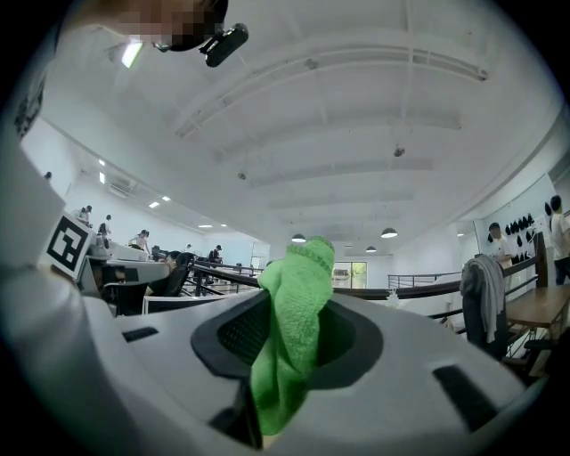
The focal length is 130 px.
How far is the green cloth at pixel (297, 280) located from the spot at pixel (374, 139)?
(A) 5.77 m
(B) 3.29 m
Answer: (B)
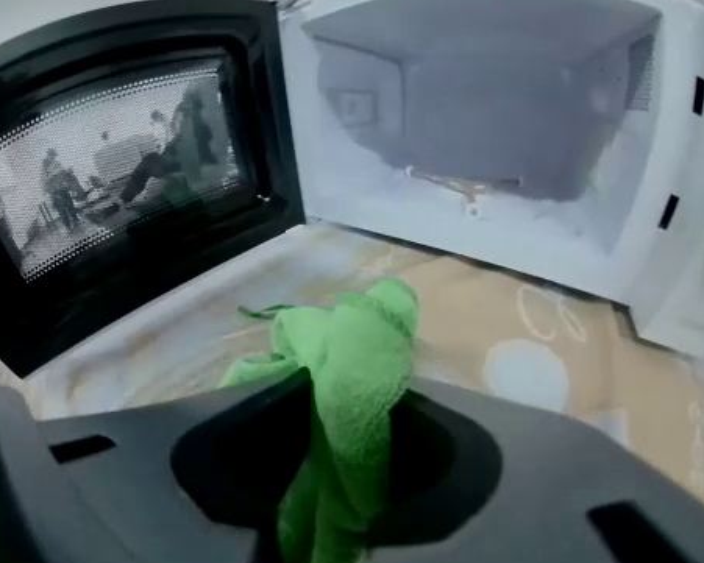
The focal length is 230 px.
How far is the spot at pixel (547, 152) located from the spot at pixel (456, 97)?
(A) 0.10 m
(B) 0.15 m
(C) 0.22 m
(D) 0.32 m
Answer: (B)
